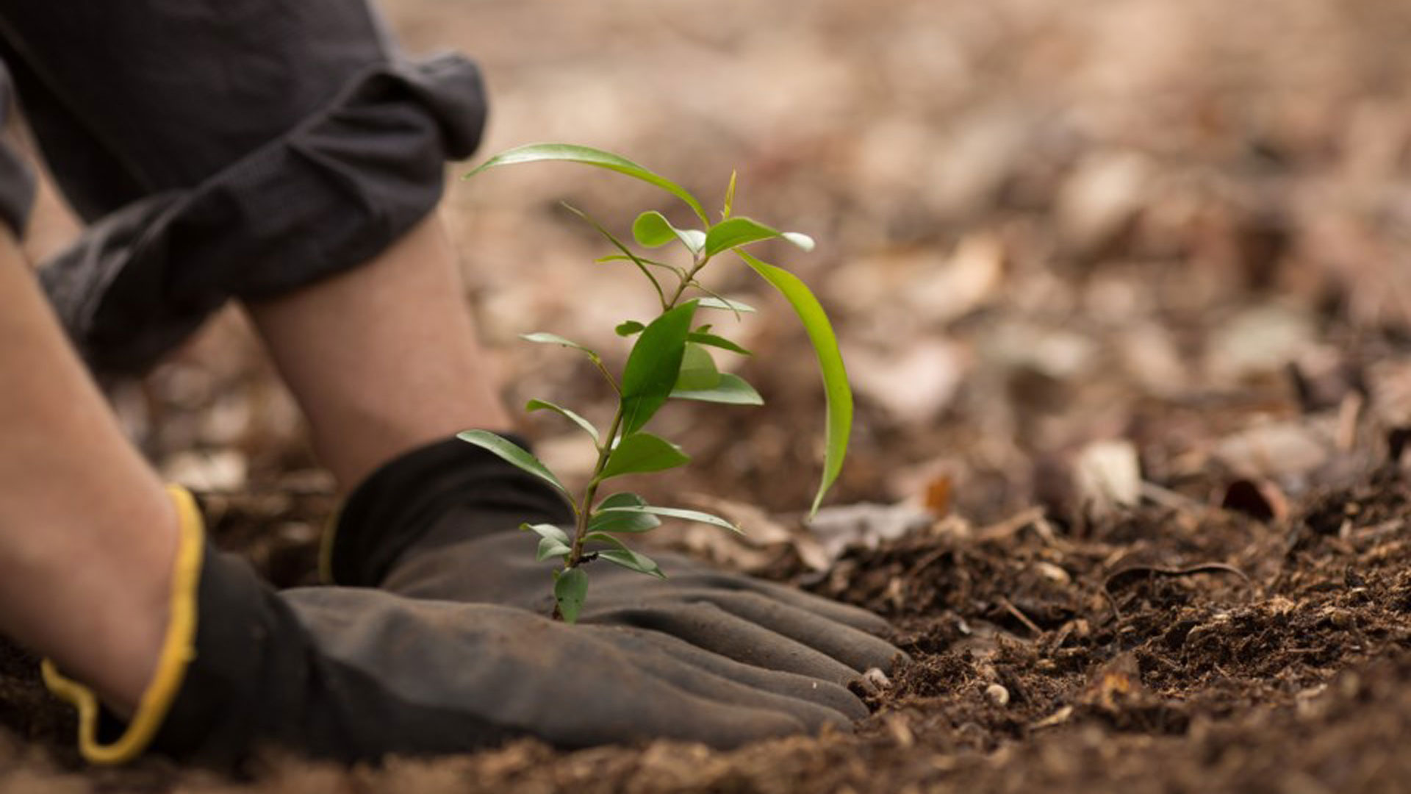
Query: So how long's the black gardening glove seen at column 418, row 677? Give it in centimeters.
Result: Around 22.3cm.
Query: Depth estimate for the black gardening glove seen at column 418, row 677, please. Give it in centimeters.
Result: Around 56.2cm.
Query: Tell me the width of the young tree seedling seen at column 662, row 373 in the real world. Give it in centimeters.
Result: Around 9.7cm.
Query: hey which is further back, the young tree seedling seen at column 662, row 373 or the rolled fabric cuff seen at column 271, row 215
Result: The rolled fabric cuff.
